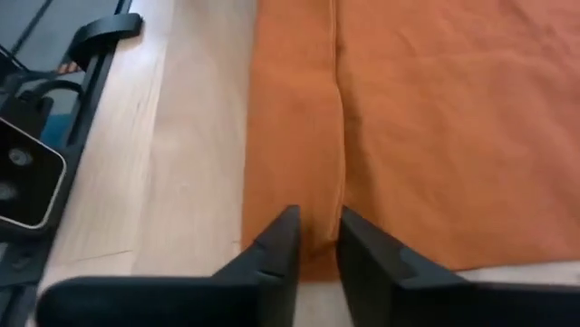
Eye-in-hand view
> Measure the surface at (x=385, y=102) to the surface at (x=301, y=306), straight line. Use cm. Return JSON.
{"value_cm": 11.3}
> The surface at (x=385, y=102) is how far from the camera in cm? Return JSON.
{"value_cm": 16.3}
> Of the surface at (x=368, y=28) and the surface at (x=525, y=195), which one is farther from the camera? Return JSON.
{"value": "surface at (x=368, y=28)"}
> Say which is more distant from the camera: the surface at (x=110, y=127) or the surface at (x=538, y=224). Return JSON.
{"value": "surface at (x=110, y=127)"}
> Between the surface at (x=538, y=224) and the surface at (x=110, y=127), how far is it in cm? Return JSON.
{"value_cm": 22.8}
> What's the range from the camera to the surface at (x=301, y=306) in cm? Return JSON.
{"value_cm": 11.1}
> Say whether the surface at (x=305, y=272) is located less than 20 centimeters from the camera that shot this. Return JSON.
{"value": true}
